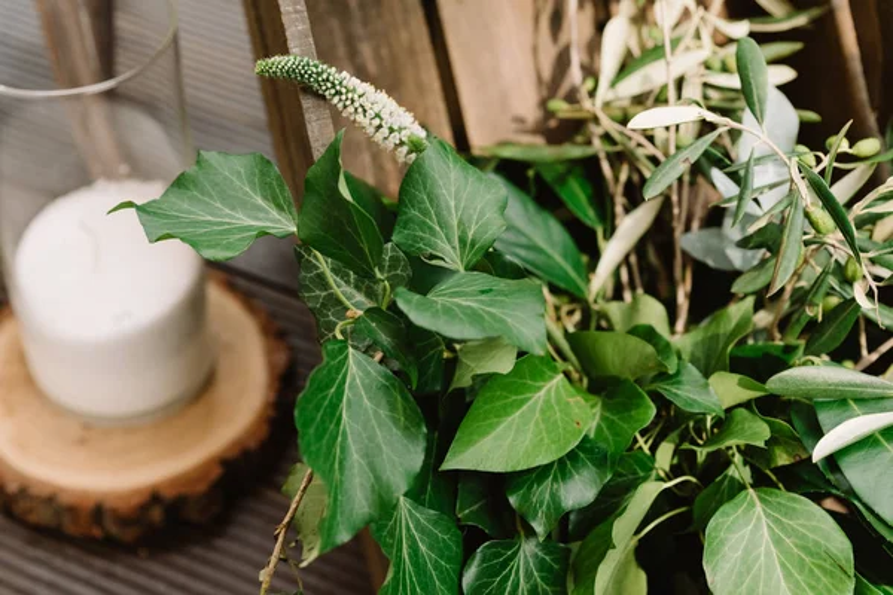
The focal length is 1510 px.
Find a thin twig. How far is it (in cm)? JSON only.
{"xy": [283, 534], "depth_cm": 63.6}
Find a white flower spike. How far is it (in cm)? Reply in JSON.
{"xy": [353, 103], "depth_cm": 63.6}
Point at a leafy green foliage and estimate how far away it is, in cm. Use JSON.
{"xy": [221, 206], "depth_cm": 62.3}
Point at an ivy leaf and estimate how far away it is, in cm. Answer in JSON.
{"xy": [357, 439], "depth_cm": 58.0}
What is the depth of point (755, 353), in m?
0.731
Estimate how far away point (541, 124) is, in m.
0.881
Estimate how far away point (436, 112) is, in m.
0.858
